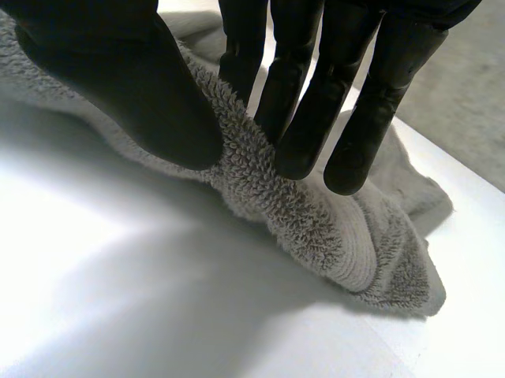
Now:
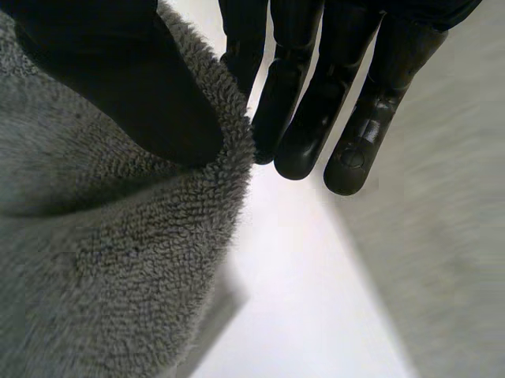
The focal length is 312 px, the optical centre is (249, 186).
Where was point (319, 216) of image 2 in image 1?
[471, 182]
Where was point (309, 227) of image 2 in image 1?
[471, 194]
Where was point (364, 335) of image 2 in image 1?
out of view
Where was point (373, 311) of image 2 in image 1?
out of view
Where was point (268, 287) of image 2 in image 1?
[481, 252]
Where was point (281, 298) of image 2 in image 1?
[499, 260]
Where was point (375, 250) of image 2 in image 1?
out of view
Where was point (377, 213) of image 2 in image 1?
out of view
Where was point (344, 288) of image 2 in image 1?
out of view
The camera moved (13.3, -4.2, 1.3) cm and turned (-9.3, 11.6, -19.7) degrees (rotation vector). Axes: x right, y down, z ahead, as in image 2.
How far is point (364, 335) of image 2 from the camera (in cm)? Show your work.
Match in image 1: out of view, so can't triangulate
Depth ≈ 51.5 cm
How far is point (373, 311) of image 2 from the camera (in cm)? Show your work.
Match in image 1: out of view, so can't triangulate
Depth ≈ 57.2 cm
